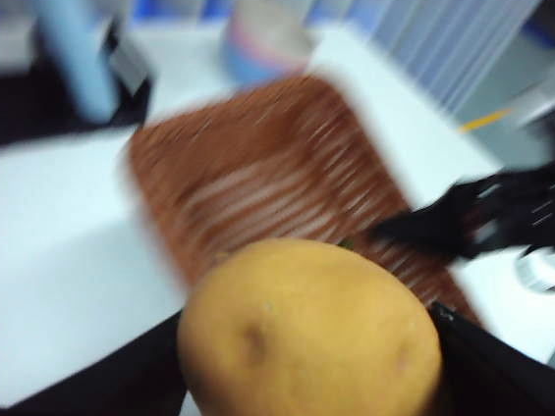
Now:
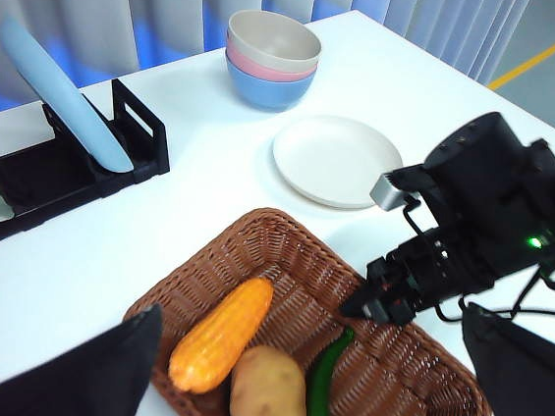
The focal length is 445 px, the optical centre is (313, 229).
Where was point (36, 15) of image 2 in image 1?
out of view
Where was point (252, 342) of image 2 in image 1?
hidden
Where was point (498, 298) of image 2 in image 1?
hidden
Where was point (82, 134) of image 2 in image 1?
[73, 60]
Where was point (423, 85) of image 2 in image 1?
[401, 109]
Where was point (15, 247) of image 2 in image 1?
out of view
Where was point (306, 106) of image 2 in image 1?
hidden
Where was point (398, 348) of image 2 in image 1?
hidden
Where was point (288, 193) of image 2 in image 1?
hidden
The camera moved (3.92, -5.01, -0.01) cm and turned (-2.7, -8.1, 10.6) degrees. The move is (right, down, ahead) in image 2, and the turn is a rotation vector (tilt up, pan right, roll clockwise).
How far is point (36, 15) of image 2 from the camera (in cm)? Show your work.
In image 1: out of view, so can't triangulate
Depth ≈ 62.4 cm
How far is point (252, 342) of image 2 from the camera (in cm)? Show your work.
In image 1: hidden, so can't triangulate
Depth ≈ 45.9 cm
